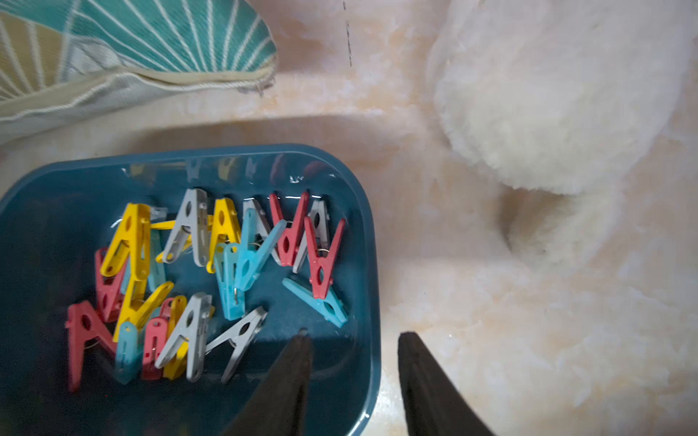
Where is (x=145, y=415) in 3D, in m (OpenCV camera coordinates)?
(-0.131, 0.120, 0.155)

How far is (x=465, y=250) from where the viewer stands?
0.197 metres

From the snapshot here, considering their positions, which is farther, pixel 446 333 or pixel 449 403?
pixel 446 333

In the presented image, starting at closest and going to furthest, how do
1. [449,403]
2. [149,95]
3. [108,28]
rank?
[449,403] → [108,28] → [149,95]

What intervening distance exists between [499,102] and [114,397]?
291 millimetres

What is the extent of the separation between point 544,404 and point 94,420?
302mm

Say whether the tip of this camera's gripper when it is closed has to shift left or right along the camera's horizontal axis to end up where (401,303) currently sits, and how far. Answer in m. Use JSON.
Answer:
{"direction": "right", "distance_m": 0.040}

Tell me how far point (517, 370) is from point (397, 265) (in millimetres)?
113

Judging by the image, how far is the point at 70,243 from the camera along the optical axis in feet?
0.619

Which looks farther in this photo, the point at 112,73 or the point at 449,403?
the point at 112,73

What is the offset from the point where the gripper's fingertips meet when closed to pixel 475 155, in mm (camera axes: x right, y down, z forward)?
(69, -82, 43)

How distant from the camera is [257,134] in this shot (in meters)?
0.222

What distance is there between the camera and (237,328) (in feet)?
0.618

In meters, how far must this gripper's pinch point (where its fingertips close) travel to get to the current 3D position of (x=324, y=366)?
0.112

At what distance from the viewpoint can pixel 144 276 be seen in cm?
19.3

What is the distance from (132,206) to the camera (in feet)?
0.630

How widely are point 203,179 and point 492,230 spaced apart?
22.9 cm

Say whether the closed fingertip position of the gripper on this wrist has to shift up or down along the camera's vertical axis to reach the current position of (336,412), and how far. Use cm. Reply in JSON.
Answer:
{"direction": "down", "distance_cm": 5.9}

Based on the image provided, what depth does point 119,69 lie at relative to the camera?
0.450 feet

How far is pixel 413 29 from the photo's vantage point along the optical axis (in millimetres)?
224

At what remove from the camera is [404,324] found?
19.3 cm

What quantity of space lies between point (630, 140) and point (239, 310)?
25.5cm

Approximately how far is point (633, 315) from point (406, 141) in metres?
0.212

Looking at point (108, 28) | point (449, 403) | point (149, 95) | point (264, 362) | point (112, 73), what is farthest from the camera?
point (264, 362)

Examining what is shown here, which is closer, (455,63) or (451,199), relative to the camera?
(455,63)

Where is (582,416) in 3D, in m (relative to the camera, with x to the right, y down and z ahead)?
(0.168, 0.137, 0.177)

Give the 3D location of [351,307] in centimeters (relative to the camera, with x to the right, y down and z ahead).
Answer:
(0.0, 6.9, 19.3)
